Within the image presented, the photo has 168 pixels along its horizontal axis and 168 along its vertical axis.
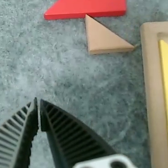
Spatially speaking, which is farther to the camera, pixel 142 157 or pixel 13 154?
pixel 142 157

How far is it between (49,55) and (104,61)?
47 millimetres

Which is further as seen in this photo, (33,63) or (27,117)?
(33,63)

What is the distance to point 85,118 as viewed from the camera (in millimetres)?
162

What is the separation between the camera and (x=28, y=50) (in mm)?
173

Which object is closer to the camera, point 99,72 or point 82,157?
point 82,157

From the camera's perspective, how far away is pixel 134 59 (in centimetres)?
17.0

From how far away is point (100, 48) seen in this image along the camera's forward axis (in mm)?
167

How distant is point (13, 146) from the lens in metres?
0.086

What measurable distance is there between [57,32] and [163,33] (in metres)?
0.086

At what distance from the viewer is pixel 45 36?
0.175 meters

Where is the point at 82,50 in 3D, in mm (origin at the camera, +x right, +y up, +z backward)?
(-2, 28, -172)

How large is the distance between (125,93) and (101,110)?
2.3 cm

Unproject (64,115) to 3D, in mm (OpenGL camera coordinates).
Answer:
(-10, -17, -109)

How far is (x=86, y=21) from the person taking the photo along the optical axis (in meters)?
0.173

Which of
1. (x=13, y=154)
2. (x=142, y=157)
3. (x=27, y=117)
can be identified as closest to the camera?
(x=13, y=154)

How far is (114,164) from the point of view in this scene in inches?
3.07

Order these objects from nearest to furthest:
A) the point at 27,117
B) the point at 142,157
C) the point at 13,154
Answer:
1. the point at 13,154
2. the point at 27,117
3. the point at 142,157

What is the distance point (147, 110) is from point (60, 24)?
99 millimetres

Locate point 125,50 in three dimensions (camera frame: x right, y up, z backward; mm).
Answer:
(33, 27, -171)

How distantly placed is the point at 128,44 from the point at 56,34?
0.061 metres

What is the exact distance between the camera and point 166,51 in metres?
0.165

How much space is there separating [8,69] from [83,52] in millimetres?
65
